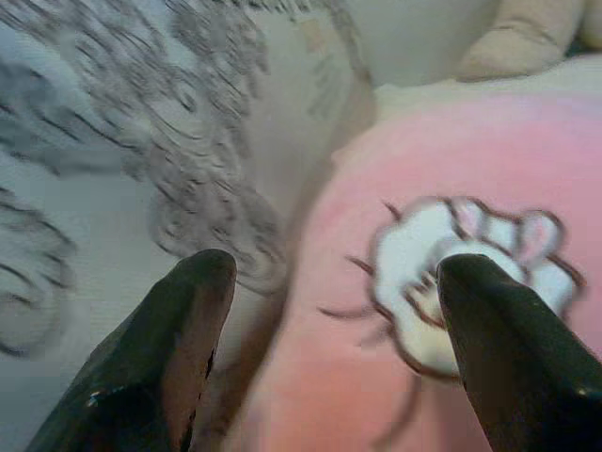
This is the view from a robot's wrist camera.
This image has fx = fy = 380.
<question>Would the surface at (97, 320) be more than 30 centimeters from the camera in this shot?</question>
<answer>No</answer>
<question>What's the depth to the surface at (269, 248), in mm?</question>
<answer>Depth: 273 millimeters.</answer>
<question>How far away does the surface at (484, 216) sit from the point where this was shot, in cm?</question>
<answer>Approximately 16.2 centimeters.</answer>
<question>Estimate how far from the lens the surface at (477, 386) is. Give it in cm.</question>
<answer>About 8.2 centimeters from the camera.</answer>
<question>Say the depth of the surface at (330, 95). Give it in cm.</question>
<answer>The surface at (330, 95) sits about 60.7 centimeters away.</answer>
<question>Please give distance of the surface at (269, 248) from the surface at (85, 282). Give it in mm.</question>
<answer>That's roughly 147 millimeters.</answer>
